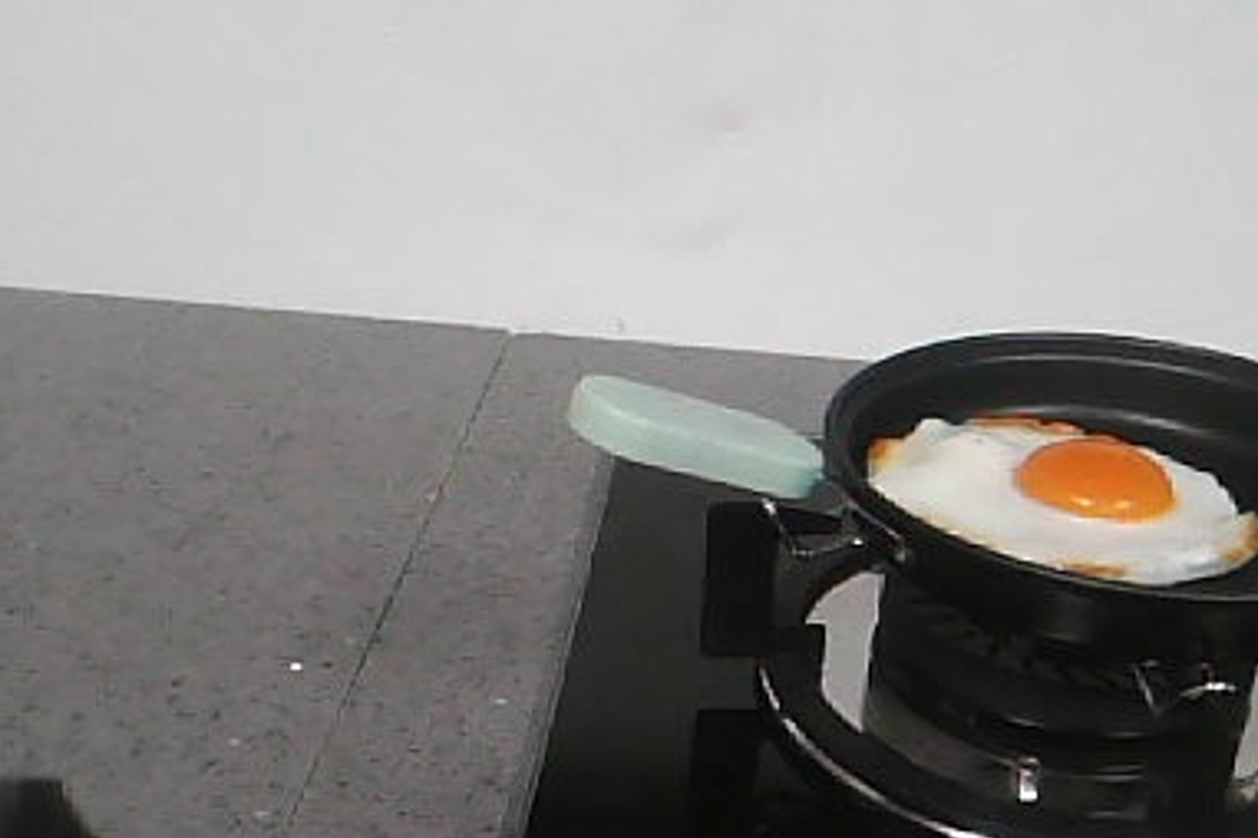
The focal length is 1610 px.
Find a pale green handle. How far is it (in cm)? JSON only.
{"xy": [648, 423], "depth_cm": 36.9}
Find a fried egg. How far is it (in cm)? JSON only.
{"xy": [1061, 496], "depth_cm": 44.5}
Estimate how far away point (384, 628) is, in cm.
50.1
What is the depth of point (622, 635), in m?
0.504
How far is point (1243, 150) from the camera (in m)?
0.679
